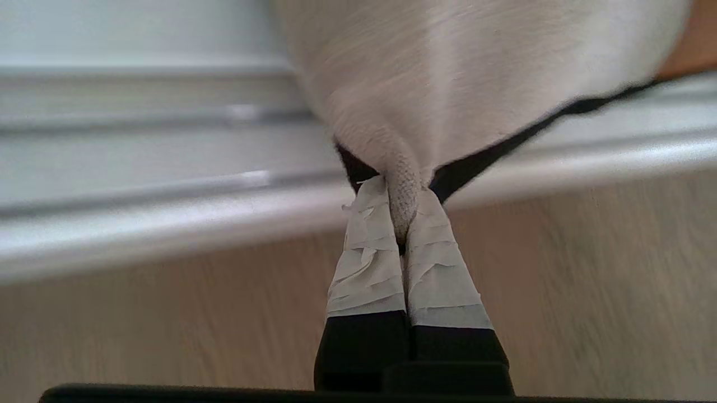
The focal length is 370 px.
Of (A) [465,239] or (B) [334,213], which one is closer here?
(B) [334,213]

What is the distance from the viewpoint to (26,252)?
18.0 cm

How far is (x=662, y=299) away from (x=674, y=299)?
0.026 meters

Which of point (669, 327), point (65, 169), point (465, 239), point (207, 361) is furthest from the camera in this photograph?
point (669, 327)

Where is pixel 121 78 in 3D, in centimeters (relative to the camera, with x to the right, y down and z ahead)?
(-12.8, -6.9, 19.4)

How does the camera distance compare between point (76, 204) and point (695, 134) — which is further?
point (695, 134)

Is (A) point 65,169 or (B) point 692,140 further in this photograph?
(B) point 692,140

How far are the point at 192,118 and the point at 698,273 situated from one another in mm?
668

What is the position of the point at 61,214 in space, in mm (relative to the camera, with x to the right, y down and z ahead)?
(-152, 4, 185)

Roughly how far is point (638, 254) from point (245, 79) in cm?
51.1

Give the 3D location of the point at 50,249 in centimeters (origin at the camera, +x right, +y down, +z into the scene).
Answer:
(-15.7, 2.2, 18.4)

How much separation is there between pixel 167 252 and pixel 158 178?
0.270ft

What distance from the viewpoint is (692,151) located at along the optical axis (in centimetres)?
40.1

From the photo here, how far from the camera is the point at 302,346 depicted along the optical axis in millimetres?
297

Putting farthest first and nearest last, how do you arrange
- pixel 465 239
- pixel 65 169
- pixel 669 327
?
pixel 669 327
pixel 465 239
pixel 65 169

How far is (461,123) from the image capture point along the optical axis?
0.462 ft

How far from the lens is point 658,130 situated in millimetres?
377

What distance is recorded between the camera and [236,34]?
214 mm

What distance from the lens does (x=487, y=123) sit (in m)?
0.147

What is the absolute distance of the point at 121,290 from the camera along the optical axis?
250 mm

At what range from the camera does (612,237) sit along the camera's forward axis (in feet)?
1.457

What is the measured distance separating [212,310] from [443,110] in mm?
228

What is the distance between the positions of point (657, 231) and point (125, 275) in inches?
23.69
